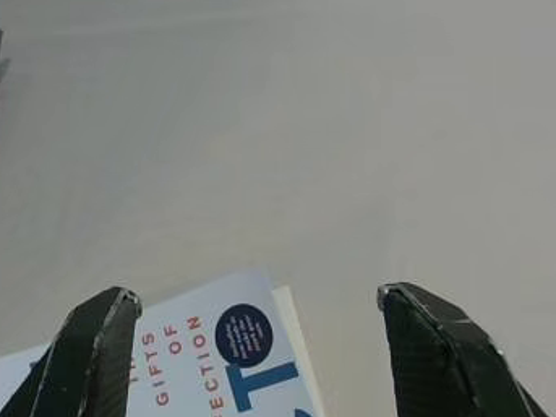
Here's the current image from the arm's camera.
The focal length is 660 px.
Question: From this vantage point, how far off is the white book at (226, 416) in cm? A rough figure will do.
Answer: The depth is 35 cm.

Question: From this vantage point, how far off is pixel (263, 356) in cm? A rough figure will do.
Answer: The depth is 36 cm.

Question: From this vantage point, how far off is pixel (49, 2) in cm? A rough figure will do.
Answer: The depth is 75 cm.

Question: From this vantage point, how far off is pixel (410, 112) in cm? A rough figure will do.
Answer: The depth is 51 cm.

